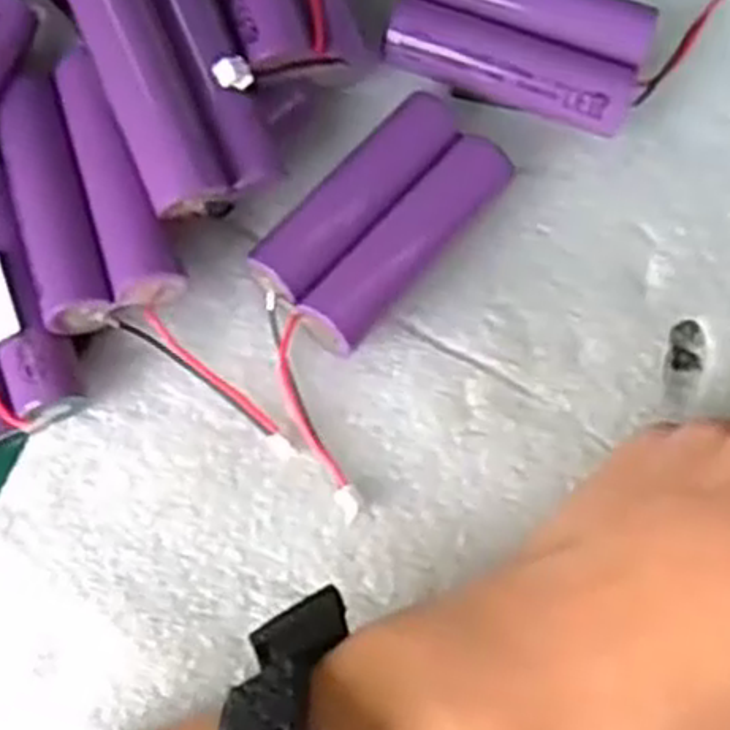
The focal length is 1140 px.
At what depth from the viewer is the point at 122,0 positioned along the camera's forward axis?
0.268 m

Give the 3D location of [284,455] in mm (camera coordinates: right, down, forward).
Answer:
(-20, 23, 284)

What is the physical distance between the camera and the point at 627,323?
0.994 ft

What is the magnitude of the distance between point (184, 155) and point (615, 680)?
149mm

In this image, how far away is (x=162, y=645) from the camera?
0.272 meters

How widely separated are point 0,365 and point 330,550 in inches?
3.65

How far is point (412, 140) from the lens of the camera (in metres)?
0.297

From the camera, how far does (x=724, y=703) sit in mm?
217

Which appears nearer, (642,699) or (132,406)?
(642,699)

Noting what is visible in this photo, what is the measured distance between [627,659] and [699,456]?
50 millimetres

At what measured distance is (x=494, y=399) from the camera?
11.53 inches

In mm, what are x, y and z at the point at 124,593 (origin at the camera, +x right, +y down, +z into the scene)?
(-59, 56, 276)

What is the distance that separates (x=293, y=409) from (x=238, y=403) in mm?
14

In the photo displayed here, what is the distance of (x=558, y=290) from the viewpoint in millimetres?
304

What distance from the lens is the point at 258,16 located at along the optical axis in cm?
28.3

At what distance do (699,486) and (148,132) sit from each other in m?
0.146

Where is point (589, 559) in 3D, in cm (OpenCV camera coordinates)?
(4.6, 4.0, 23.4)

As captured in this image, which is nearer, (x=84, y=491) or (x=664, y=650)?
(x=664, y=650)

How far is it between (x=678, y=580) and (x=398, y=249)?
0.110 meters

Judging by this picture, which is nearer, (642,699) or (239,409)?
(642,699)

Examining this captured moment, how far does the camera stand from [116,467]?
284 mm
